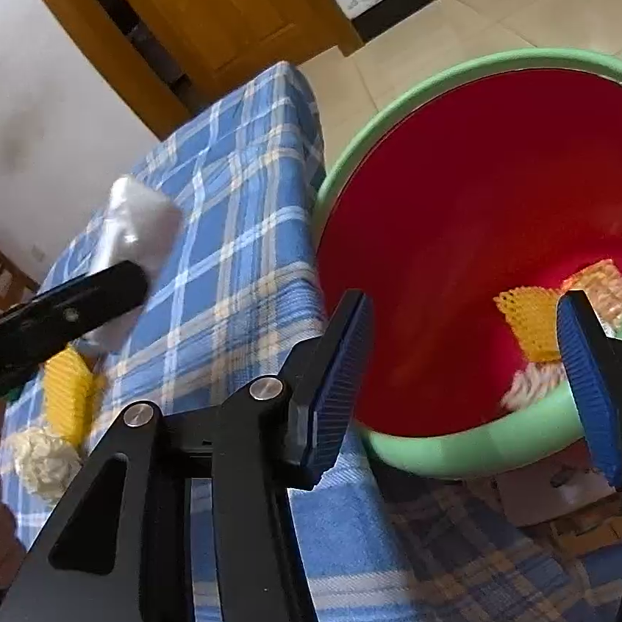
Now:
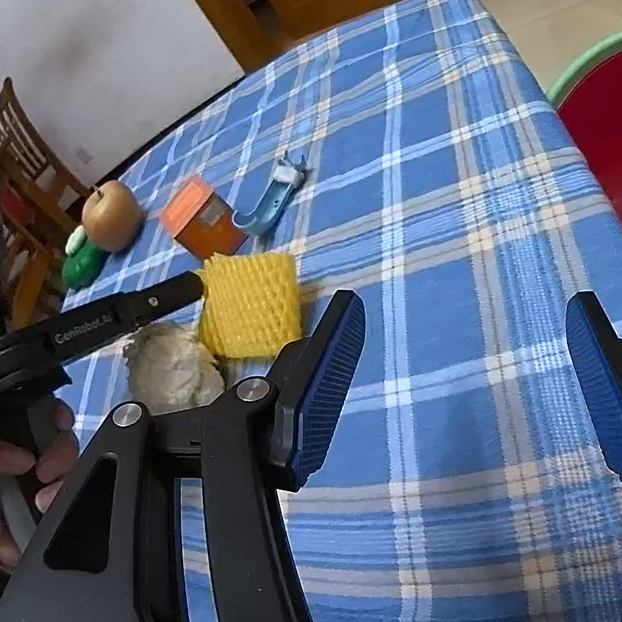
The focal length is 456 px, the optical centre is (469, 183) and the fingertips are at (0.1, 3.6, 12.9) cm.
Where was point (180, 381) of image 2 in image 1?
[54, 466]
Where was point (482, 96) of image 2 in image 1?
[250, 205]
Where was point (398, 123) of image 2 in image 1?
[193, 238]
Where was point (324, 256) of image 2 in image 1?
[133, 378]
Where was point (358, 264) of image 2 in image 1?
[149, 387]
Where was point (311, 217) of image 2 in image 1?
[132, 338]
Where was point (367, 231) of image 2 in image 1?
[158, 354]
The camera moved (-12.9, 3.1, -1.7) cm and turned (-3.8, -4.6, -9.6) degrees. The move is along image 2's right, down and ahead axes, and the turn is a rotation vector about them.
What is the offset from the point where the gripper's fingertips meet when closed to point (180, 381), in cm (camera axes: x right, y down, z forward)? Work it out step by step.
In image 1: (54, 466)
Lens distortion: too large to triangulate
Depth by eye ≈ 17.9 cm
Right of the camera ≈ -14.5 cm
Down from the camera ≈ 9.9 cm
From the fingertips = (right, down, depth) - fingertips = (-14.5, 9.9, 17.9) - (0.1, 3.6, 12.9) = (-14.6, 6.3, 5.0) cm
Between the fingers? no
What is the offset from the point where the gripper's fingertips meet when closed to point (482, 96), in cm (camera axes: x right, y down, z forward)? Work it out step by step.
In image 1: (250, 205)
Lens distortion: too large to triangulate
Depth by eye ≈ 30.2 cm
Right of the camera = (x - centre x) × depth / focal length = (482 - 469) × 30.2 / 456 = 0.9 cm
Down from the camera = (y - centre y) × depth / focal length = (96 - 183) × 30.2 / 456 = -5.8 cm
From the fingertips = (right, down, depth) - fingertips = (0.9, -5.8, 30.2) - (0.1, 3.6, 12.9) = (0.8, -9.4, 17.3) cm
Between the fingers? no
